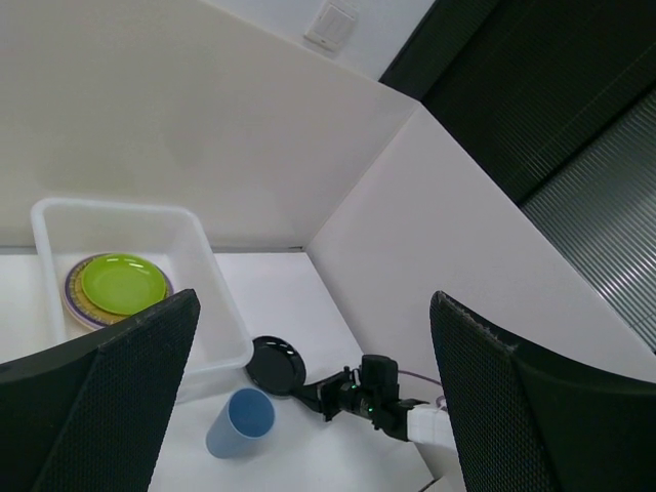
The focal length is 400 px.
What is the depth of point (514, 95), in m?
2.078
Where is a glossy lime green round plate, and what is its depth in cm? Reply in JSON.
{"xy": [124, 284], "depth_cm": 79.5}
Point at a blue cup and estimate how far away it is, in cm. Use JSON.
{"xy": [247, 417], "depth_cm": 70.9}
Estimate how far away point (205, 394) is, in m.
0.774
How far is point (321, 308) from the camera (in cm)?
113.5
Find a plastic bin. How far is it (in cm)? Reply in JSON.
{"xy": [74, 230], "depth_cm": 77.3}
